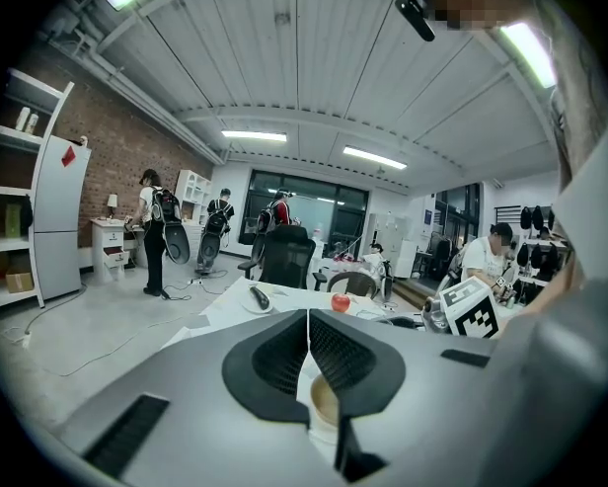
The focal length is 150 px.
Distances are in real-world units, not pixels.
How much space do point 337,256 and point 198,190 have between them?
3.94 meters

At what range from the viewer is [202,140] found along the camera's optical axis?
2.86 metres

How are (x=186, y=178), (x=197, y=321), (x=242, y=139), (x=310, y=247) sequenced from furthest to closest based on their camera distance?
(x=242, y=139) > (x=186, y=178) > (x=310, y=247) > (x=197, y=321)

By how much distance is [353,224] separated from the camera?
4.20 m

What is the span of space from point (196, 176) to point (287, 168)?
7.427ft

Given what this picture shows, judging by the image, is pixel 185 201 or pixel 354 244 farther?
pixel 354 244

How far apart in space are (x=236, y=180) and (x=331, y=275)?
360.9 centimetres

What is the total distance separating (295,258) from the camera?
56.92 inches

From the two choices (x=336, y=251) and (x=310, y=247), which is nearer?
(x=310, y=247)

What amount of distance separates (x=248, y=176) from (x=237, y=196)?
2.067 ft

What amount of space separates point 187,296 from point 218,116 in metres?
2.82

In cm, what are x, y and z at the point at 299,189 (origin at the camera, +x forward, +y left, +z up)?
(414.3, 13.1, 156.9)

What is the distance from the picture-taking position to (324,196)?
13.697 feet

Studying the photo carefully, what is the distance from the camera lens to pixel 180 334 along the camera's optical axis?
28.1 centimetres

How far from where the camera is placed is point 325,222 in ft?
13.86

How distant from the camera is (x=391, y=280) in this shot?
2.70m

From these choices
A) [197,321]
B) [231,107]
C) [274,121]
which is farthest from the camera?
[274,121]

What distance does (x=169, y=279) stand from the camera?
185.7 cm

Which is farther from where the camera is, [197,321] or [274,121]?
[274,121]

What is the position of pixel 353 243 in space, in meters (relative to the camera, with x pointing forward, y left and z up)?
(4.188, -1.441, -0.004)

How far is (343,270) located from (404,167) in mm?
2674

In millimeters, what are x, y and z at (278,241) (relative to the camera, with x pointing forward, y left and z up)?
(1457, 248, 19)

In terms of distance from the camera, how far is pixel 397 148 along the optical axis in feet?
6.45
